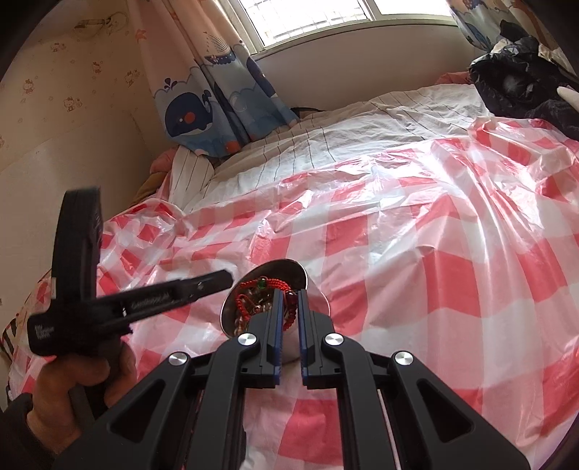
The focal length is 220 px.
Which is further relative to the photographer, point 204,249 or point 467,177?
point 204,249

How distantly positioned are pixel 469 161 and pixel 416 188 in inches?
5.23

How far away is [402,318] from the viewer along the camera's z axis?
14.7cm

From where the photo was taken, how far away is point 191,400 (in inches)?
2.18

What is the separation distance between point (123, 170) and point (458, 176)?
1337mm

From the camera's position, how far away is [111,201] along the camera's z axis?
0.82 meters

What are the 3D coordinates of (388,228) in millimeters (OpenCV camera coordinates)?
(111, -17, 237)

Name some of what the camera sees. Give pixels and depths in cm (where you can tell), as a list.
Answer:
- whale-print curtain [203,112]: 80.4 cm
- red cord bracelet [253,302]

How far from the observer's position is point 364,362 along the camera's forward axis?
0.207 feet

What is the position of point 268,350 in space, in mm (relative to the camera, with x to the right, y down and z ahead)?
(-8, 39, 74)

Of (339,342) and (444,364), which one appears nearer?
(339,342)

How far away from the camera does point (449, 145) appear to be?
0.30 metres

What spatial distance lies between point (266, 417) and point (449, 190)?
321 mm

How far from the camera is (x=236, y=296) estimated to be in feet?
0.74

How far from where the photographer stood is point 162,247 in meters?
0.54

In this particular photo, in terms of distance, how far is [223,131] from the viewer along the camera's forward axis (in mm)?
824

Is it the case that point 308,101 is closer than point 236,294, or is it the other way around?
point 236,294

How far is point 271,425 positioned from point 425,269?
0.18m
